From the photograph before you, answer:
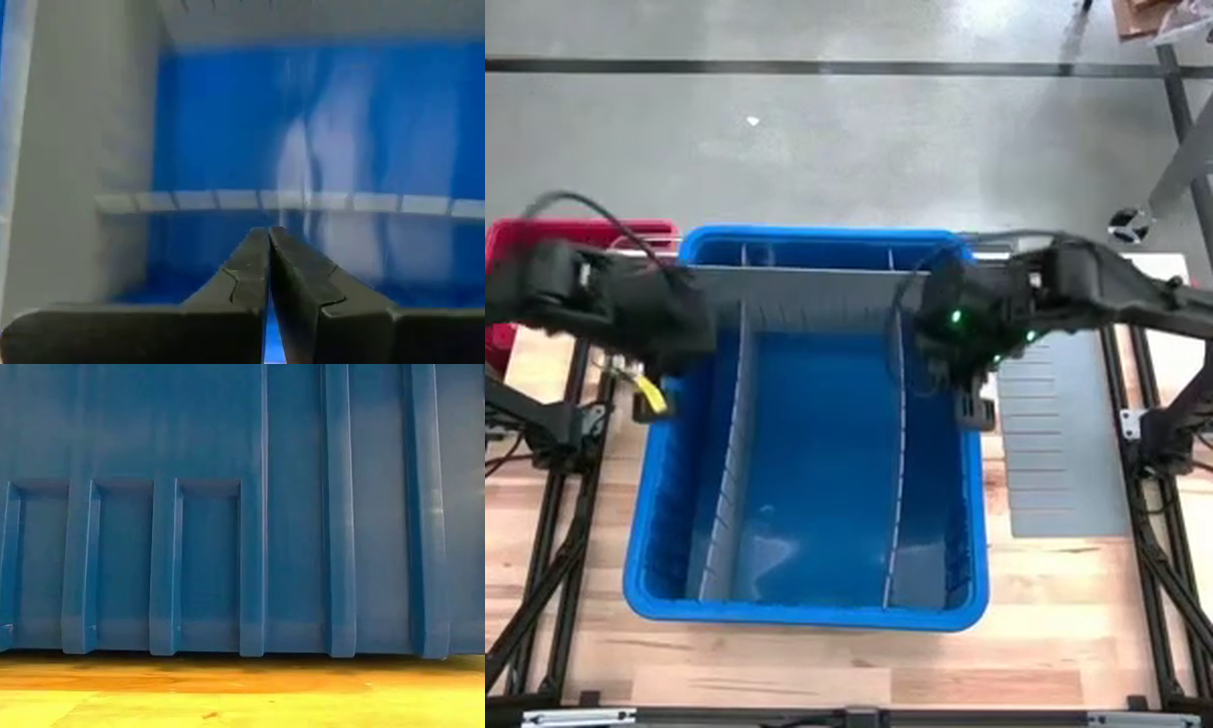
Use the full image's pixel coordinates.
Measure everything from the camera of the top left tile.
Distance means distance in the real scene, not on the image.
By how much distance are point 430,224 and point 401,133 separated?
0.11m

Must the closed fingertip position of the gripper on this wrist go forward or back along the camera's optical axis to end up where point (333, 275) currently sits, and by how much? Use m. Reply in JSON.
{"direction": "back", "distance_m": 0.040}

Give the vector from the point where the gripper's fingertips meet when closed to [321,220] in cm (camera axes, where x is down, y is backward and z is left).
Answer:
(2.6, -28.5, -8.6)

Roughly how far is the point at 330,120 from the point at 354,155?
0.05 meters

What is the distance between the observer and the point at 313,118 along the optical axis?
1.309ft

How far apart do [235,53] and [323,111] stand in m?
0.14

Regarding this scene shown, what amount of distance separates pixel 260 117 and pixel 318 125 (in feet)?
0.23

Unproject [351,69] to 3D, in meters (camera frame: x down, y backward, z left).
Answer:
(-0.138, -0.401, -0.134)

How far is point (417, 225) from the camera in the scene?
0.38 meters

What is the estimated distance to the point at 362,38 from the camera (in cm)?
40.5

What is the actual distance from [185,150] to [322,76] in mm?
194

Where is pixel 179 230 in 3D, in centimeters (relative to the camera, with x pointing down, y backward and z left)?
(6.2, -41.5, 8.0)

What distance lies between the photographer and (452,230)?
373 mm

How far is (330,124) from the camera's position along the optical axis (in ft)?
1.30

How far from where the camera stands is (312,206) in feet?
1.30

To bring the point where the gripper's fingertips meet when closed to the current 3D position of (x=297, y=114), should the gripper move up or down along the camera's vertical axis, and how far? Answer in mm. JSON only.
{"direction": "up", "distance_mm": 102}

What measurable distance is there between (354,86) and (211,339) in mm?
410

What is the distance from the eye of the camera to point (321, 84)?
1.326ft

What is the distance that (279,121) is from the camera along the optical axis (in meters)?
0.40

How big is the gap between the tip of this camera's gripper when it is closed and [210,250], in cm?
31.0

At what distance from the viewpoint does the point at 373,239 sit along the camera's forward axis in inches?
15.18

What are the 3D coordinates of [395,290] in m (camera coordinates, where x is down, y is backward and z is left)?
(0.125, -0.373, -0.176)
